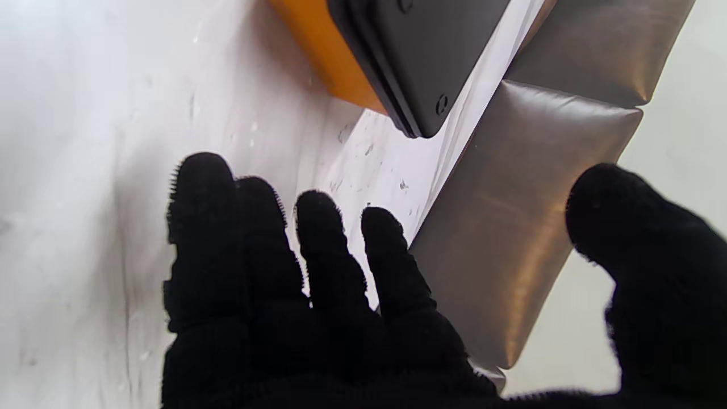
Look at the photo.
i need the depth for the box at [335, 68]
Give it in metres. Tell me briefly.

I'd say 0.188 meters.

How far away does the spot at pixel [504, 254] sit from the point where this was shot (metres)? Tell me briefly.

The spot at pixel [504, 254] sits about 0.396 meters away.

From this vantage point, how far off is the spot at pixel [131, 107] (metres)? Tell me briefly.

The spot at pixel [131, 107] sits about 0.132 meters away.

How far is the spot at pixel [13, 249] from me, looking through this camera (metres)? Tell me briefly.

0.119 meters from the camera.

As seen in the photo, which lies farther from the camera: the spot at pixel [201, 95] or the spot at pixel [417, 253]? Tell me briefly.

The spot at pixel [417, 253] is more distant.

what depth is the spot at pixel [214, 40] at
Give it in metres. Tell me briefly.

About 0.147 meters.

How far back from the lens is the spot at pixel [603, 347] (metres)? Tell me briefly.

Maybe 0.323 meters.

